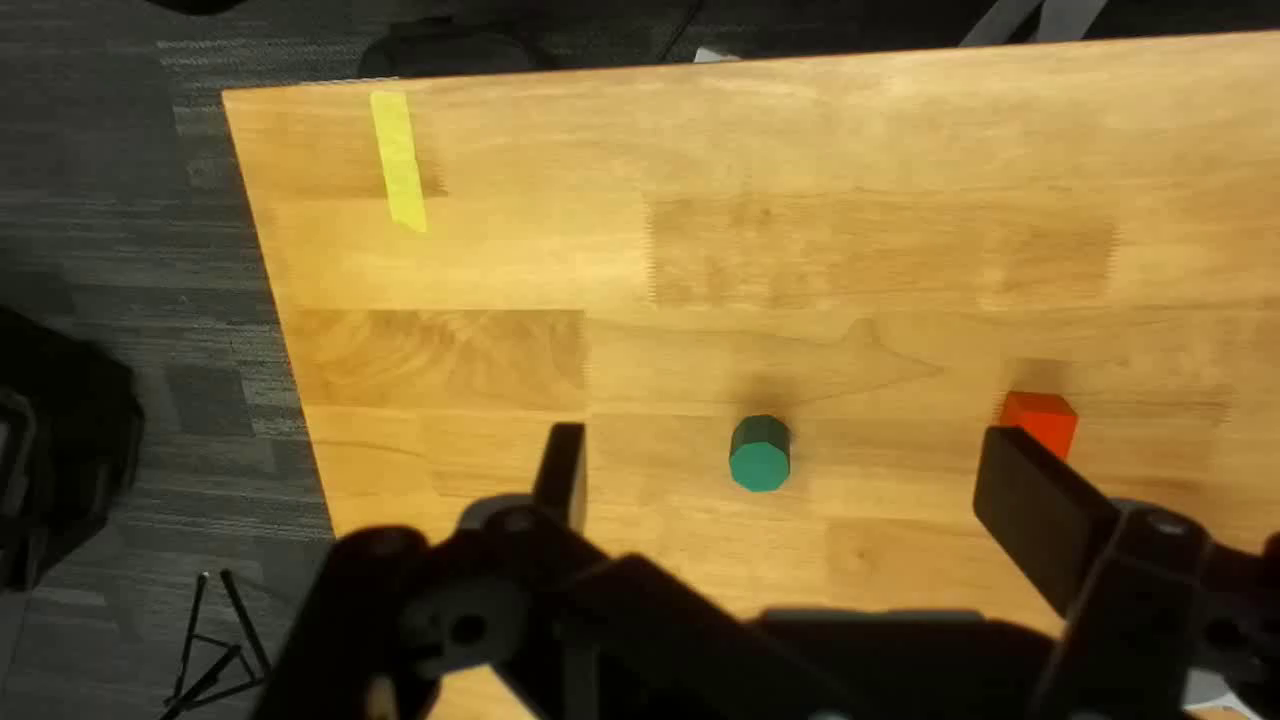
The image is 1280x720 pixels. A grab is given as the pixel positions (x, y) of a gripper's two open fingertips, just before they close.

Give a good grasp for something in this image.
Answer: [[716, 441], [804, 447]]

